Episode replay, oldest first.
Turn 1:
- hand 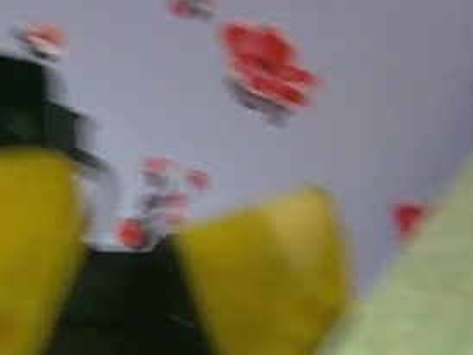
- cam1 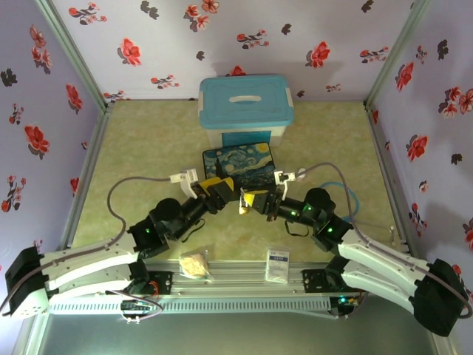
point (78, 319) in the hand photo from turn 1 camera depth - 7.4 in
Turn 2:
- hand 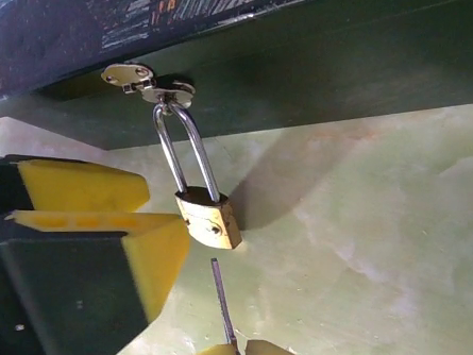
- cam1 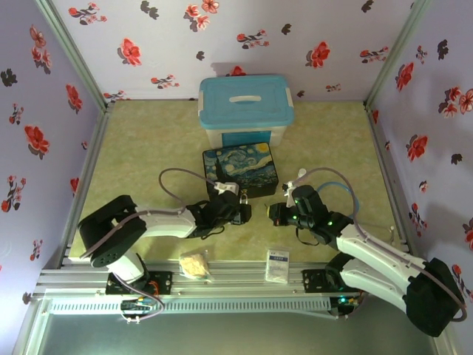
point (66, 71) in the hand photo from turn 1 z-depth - 28.0 in
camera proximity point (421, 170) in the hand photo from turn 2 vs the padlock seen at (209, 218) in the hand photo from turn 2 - Point (421, 170) in the hand photo from turn 2
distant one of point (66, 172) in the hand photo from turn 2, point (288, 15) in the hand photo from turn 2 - Point (66, 172) in the hand photo from turn 2
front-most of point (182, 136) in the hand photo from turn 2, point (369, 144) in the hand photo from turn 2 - Point (369, 144) in the hand photo from turn 2
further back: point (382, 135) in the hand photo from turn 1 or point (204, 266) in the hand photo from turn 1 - Point (382, 135) in the hand photo from turn 1
